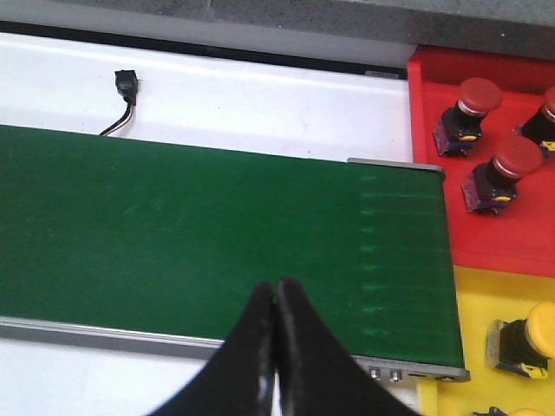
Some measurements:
Q: Needed: the hand-frame displacement taking the fingertips to the red button located at <479, 93>. (Unit: m)
A: Right: 0.171 metres, then up: 0.025 metres, then forward: 0.283 metres
Q: Needed: the hand-frame displacement taking the fingertips to the yellow button located at <540, 324>. (Unit: m)
A: Right: 0.167 metres, then down: 0.102 metres, then forward: 0.134 metres
Q: What is the current distance between the fingertips and the yellow tray located at <490, 295> in m?
A: 0.303 metres
Q: does the green conveyor belt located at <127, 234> fall within 0.1 metres of gripper tips
(yes/no)
A: No
Q: In the left-right direction, how far is the red tray located at <513, 240> from the fingers in m?
A: Right: 0.209 metres
Q: Tell me the along-axis distance from the gripper's tips to the red tray located at <513, 240>. (Unit: m)
A: 0.252 metres
